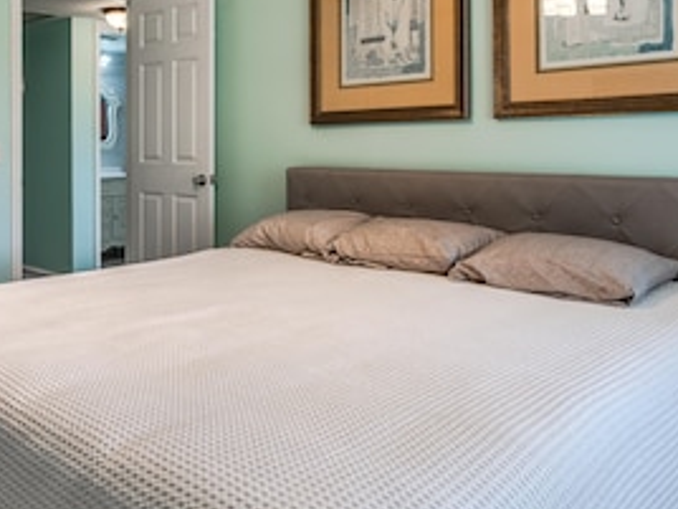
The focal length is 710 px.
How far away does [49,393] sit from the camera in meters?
1.34

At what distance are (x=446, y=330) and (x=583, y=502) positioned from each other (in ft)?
2.12

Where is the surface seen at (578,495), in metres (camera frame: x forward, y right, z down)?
(1.22, 0.37, 0.37)

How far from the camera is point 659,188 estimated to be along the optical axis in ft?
8.28

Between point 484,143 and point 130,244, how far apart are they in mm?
2406

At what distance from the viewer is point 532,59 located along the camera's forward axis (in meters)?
2.81

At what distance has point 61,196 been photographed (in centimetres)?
570

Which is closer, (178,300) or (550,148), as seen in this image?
(178,300)

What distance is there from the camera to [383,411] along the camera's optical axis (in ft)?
4.26

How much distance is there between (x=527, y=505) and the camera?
43.5 inches

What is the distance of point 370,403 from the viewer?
1330 mm

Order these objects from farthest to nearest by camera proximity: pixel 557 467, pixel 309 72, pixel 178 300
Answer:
1. pixel 309 72
2. pixel 178 300
3. pixel 557 467

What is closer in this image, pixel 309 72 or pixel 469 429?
pixel 469 429

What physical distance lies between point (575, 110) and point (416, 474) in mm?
2035

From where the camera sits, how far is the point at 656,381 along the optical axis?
5.40 ft

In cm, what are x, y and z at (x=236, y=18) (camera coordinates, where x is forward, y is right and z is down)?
(385, -58, -133)

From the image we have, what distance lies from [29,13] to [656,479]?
5.57 meters

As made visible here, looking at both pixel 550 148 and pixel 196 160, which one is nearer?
pixel 550 148

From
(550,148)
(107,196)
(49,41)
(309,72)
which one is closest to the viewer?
(550,148)

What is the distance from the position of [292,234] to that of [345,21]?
3.64 ft

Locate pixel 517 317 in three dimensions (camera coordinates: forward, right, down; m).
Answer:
(1.97, 0.46, 0.15)

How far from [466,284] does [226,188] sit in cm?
200

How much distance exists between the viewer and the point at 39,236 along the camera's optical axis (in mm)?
5962
